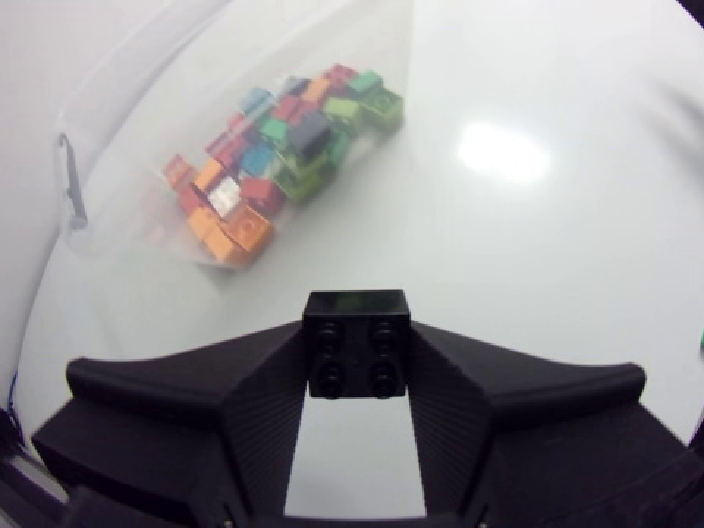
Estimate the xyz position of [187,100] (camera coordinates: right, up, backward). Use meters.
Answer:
(-0.154, 0.148, -0.254)

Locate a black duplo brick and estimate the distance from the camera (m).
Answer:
(358, 317), 0.097 m

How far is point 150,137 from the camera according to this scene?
0.819 ft

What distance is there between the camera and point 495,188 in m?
0.27

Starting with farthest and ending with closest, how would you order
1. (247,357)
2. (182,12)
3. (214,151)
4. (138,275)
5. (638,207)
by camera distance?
(138,275) → (638,207) → (182,12) → (214,151) → (247,357)

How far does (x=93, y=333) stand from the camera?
1.074ft

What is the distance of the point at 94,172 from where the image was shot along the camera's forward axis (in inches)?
7.69

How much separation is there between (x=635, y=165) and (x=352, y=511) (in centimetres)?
42.7

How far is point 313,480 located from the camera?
0.790 ft

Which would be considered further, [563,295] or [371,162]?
[371,162]

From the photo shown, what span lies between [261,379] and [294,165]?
0.20 m

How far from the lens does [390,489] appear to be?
227 mm

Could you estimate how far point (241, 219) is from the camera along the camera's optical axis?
243 mm

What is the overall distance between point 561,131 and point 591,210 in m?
0.09

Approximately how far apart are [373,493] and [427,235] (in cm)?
22.4

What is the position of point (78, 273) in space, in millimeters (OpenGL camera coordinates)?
(-393, -23, -359)

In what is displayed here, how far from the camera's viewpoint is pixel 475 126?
0.939 ft

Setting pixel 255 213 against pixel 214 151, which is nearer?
pixel 214 151
